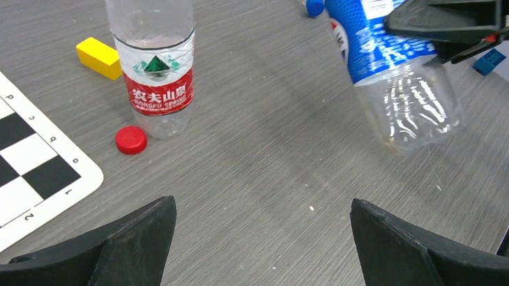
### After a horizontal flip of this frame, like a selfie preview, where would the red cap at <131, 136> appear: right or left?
Right.

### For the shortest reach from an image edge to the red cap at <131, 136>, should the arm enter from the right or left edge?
Left.

